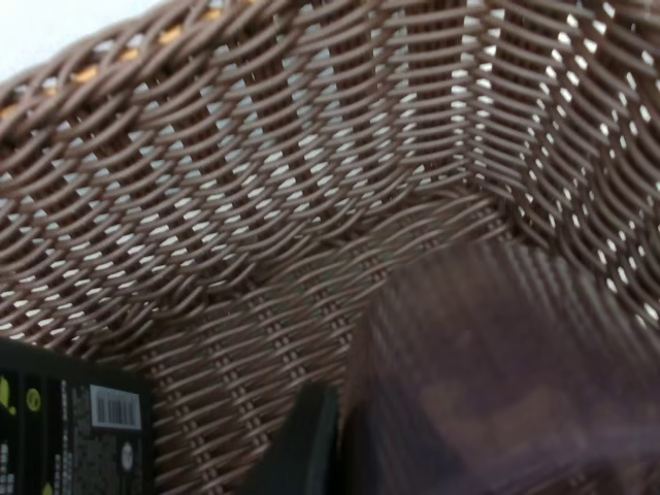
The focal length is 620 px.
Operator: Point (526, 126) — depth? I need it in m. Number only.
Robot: 0.189
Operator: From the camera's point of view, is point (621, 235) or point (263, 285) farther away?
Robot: point (263, 285)
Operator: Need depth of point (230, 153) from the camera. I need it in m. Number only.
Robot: 0.186
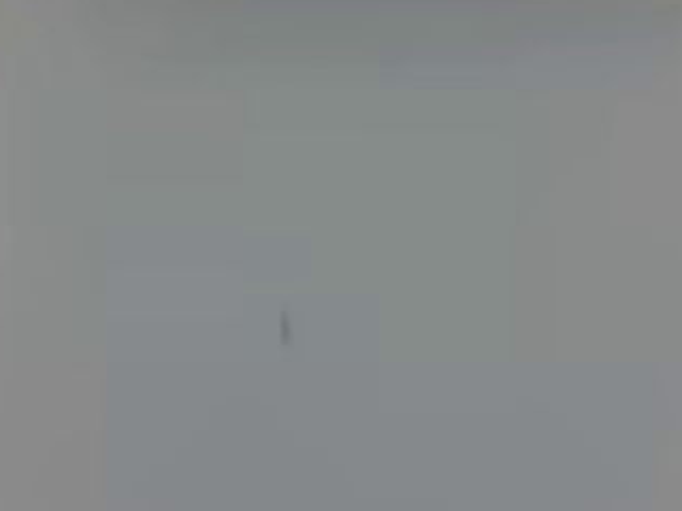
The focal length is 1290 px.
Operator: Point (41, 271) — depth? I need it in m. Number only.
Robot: 0.420
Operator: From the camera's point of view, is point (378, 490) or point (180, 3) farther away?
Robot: point (180, 3)
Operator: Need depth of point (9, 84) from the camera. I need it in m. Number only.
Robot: 0.461
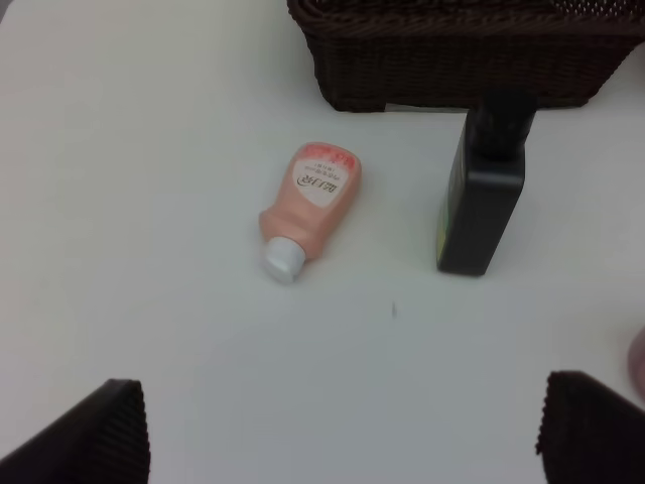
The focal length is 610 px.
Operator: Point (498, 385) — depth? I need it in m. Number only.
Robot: 0.388
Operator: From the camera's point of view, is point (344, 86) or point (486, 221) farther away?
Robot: point (344, 86)
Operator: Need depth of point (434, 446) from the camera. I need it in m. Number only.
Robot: 0.365
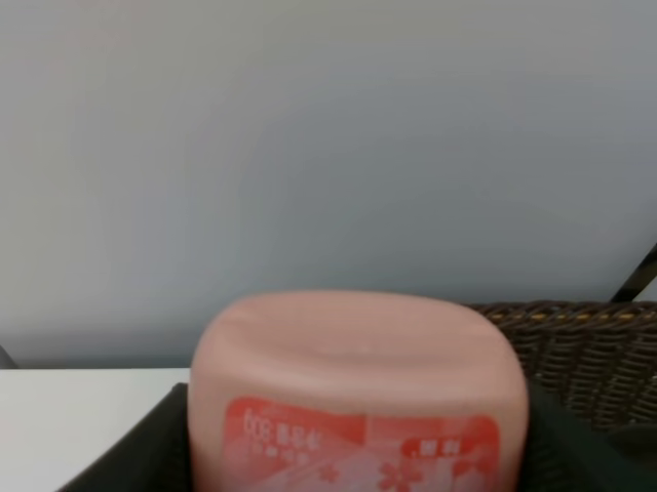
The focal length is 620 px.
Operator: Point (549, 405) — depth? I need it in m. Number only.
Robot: 0.105
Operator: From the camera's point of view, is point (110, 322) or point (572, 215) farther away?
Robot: point (110, 322)
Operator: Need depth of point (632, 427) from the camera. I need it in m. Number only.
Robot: 0.374
